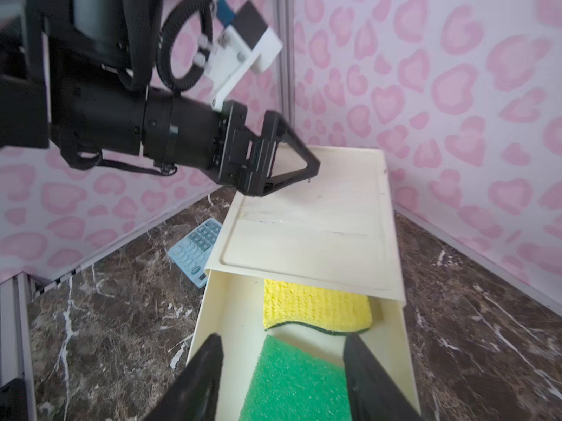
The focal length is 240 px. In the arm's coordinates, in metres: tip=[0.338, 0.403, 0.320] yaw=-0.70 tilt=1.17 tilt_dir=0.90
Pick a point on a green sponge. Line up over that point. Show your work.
Green sponge: at (293, 382)
Going straight down, the gripper lands at: (293, 391)
Error right in the picture: about 0.000 m
Error up in the picture: about 0.006 m
Picture right, in the arm's axes = (cos(yaw), sin(yaw)) = (cos(-0.70), sin(-0.70)) = (0.765, -0.644)
Picture up, in the arm's axes = (-sin(yaw), cos(yaw)) = (0.644, 0.765)
Move = error right * picture right + error up * picture up = 0.000 * (0.765, -0.644) + 0.006 * (0.644, 0.765) = (0.004, 0.005) m
Goal = tip + move = (0.338, 0.403) + (0.004, 0.005) = (0.342, 0.408) m
Length of the move = sqrt(0.004^2 + 0.005^2) = 0.006 m
Lined up before the move (within 0.02 m)? 0.006 < 0.02, so yes
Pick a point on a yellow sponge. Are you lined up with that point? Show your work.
Yellow sponge: at (315, 306)
Going straight down, the gripper lands at: (293, 391)
Error right in the picture: about 0.025 m
Error up in the picture: about 0.065 m
Picture right, in the arm's axes = (cos(yaw), sin(yaw)) = (cos(-0.70), sin(-0.70)) = (0.765, -0.644)
Picture up, in the arm's axes = (-sin(yaw), cos(yaw)) = (0.644, 0.765)
Move = error right * picture right + error up * picture up = 0.025 * (0.765, -0.644) + 0.065 * (0.644, 0.765) = (0.061, 0.034) m
Goal = tip + move = (0.338, 0.403) + (0.061, 0.034) = (0.399, 0.437) m
Length of the move = sqrt(0.061^2 + 0.034^2) = 0.070 m
Lined up (within 0.02 m)? 0.070 >= 0.02, so no
